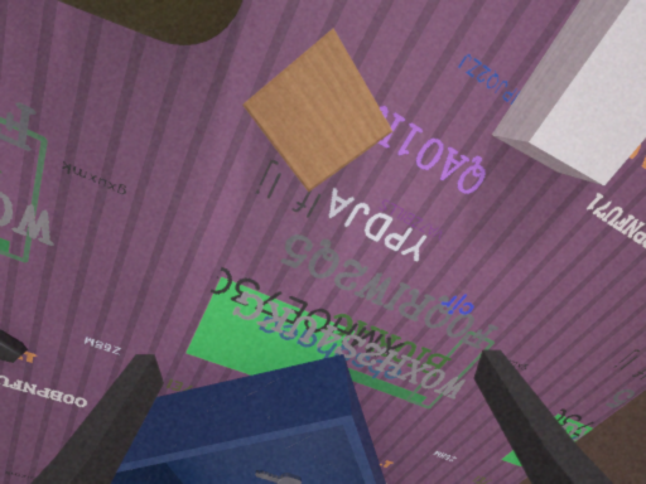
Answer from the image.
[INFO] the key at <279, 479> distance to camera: 29 centimetres.
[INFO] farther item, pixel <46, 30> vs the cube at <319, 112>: Pixel <46, 30>.
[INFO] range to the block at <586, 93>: 13 centimetres.
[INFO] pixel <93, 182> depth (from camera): 17 centimetres.
